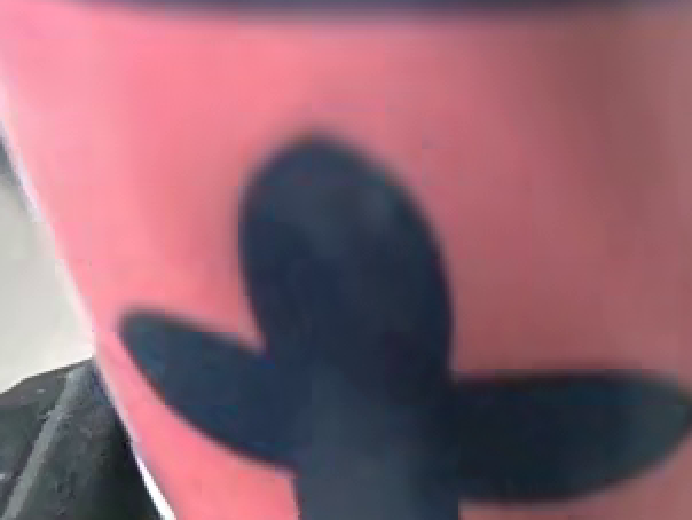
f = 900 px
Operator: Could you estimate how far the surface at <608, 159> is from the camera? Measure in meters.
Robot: 0.040
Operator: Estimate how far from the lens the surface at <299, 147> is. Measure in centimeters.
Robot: 4.3
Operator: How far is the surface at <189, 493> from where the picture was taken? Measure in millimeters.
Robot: 58
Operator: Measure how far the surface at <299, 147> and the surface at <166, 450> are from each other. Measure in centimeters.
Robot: 2.4
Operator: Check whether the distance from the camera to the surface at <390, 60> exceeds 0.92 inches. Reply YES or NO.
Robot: YES
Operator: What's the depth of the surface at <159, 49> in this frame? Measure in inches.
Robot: 1.7
